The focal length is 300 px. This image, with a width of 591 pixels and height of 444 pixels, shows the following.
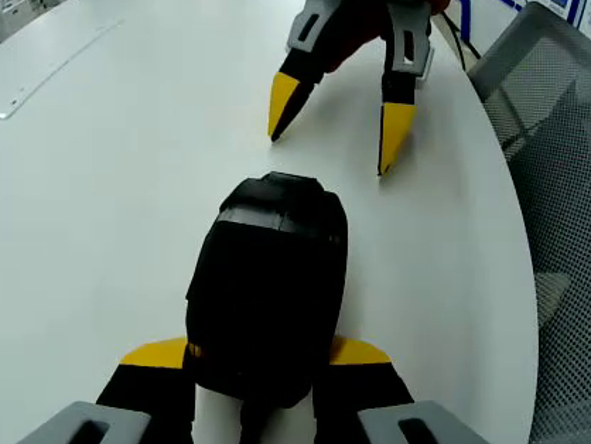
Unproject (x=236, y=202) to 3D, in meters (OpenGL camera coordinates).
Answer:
(-0.016, 0.005, -0.082)

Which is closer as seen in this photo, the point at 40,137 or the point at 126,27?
the point at 40,137

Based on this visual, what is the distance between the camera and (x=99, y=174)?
193mm

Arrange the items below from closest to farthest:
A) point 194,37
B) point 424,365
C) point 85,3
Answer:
1. point 424,365
2. point 194,37
3. point 85,3

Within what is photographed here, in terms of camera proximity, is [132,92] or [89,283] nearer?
[89,283]

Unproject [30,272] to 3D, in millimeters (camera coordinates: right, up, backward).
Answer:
(-180, -39, -144)

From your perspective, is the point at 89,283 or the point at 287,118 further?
the point at 287,118

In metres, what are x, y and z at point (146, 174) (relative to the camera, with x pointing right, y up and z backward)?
(-0.107, 0.033, -0.196)

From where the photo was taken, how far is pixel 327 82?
271 millimetres

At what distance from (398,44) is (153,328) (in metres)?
0.235

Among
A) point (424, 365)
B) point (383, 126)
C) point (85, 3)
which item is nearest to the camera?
point (424, 365)

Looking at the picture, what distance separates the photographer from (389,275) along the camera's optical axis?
0.167 metres

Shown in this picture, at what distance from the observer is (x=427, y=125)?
247 millimetres

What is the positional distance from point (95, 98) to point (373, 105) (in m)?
0.289

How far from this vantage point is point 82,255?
0.157 m

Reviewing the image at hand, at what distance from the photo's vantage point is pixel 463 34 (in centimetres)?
223.5

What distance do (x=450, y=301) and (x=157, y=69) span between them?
0.350 m

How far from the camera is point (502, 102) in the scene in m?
0.286

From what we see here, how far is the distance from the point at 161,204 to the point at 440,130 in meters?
0.241

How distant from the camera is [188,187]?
0.192m

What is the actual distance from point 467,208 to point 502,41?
264mm

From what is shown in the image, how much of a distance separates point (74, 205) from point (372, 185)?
217mm

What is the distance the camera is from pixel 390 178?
0.679 ft
